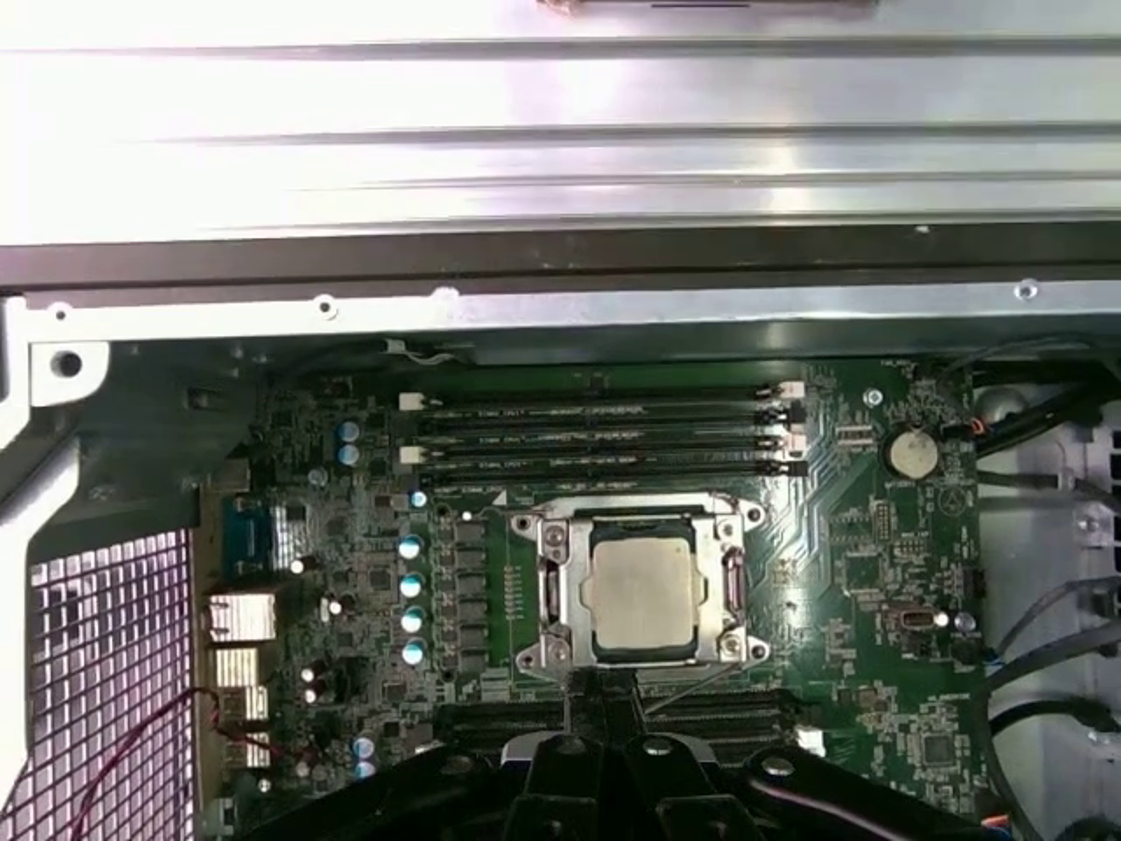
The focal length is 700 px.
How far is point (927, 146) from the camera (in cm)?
30.6
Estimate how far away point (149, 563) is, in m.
0.217
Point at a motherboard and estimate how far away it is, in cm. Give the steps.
Position in the image: (452, 535)
Opposite edges: (208, 598), (982, 583)
Apparent span = √((982 − 208)² + (598 − 583)²) = 774 px
True span ≈ 30.1 cm
Distance = focal length × true span / apparent span = 700 × 30.1 / 774 = 27.2 cm
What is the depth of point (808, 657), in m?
0.284
